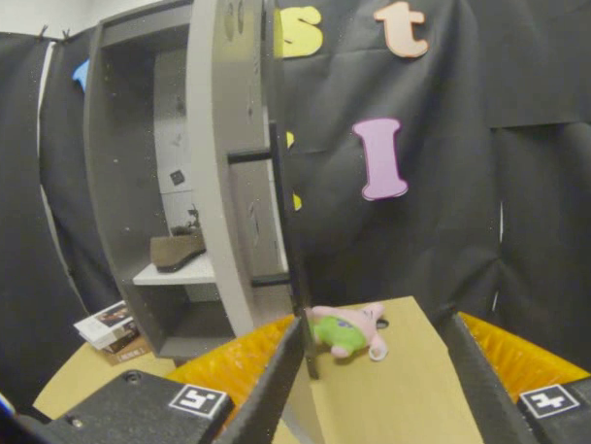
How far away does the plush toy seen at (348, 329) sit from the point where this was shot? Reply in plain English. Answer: It's roughly 0.722 m from the lens.
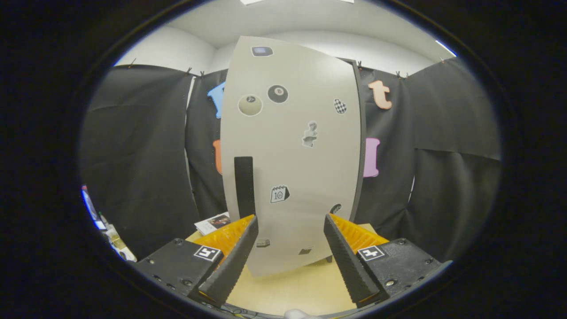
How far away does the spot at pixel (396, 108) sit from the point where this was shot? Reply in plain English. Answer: It's roughly 0.816 m from the lens.
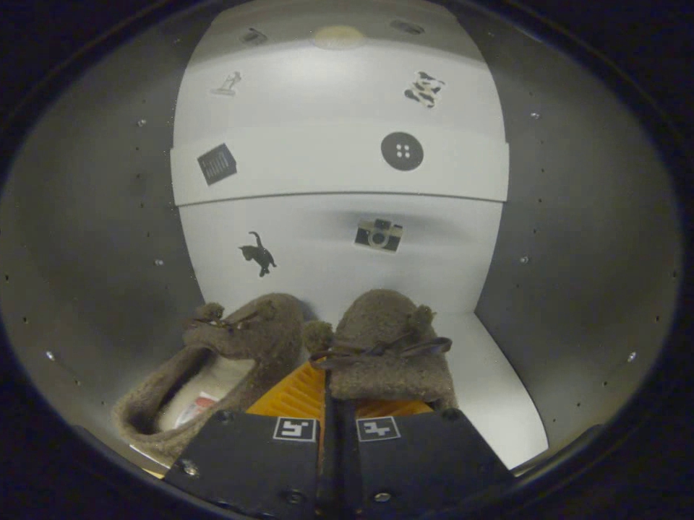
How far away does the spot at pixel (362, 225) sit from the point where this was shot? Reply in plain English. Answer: It's roughly 0.232 m from the lens.
